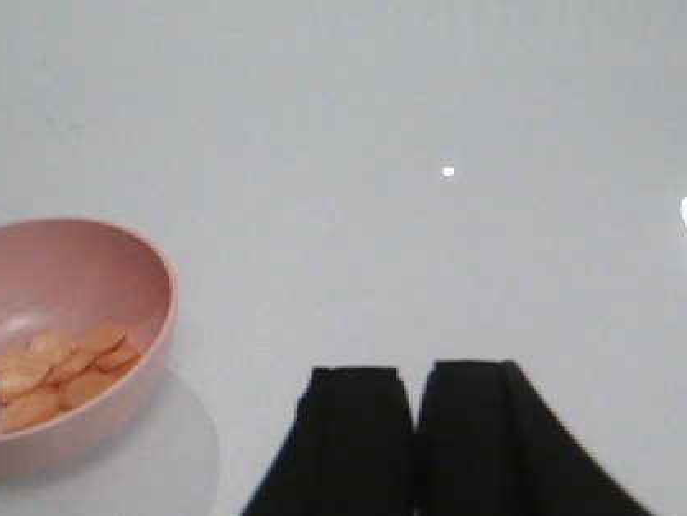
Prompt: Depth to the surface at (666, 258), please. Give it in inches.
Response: The camera is 18.6in from the surface at (666, 258).

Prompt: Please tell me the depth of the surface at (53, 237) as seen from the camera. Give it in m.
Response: About 0.412m.

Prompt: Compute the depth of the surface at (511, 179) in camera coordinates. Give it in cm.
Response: Roughly 53.2cm from the viewpoint.

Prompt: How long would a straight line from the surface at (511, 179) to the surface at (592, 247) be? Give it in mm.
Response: I get 78mm.

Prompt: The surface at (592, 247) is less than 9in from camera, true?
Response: no

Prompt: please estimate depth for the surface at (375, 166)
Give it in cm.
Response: 54.4cm from the camera.

